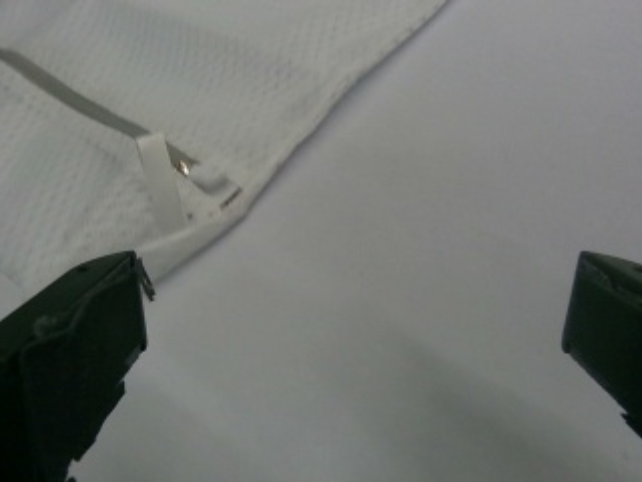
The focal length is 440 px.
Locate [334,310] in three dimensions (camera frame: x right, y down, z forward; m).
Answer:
(0.005, 0.025, 0.155)

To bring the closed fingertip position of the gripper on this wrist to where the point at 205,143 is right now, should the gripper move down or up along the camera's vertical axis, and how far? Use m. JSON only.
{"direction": "up", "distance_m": 0.051}

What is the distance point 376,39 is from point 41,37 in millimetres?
203

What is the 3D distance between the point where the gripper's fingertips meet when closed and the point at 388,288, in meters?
0.049

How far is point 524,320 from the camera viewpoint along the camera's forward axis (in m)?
0.147

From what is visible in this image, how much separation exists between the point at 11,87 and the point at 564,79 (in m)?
0.287

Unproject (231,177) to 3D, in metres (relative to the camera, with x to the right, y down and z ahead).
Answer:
(-0.038, -0.027, 0.186)

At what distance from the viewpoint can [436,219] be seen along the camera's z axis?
0.169m

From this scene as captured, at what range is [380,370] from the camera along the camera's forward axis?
14.3 cm

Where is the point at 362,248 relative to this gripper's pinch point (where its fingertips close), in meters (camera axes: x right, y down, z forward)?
(0.008, -0.004, 0.054)

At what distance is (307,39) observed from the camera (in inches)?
9.08

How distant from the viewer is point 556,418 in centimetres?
13.1

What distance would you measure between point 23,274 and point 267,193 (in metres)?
0.105

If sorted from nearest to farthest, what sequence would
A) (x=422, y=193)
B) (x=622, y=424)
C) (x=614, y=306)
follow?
(x=614, y=306) → (x=622, y=424) → (x=422, y=193)

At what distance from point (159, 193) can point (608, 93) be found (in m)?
0.197

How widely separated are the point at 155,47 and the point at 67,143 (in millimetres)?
78

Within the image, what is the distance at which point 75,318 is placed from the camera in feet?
0.222

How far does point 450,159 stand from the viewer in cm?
18.3

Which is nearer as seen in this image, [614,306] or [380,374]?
[614,306]

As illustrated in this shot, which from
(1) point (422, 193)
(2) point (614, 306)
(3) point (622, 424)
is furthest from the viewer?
(1) point (422, 193)

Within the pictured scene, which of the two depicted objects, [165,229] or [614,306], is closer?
[614,306]

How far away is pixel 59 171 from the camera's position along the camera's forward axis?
202 millimetres

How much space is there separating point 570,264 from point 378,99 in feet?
0.358

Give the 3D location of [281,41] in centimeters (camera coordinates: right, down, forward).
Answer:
(-2.1, -10.7, 23.2)

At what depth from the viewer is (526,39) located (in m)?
0.218

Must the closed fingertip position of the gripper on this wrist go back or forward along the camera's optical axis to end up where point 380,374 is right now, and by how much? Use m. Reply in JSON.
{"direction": "forward", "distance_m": 0.030}
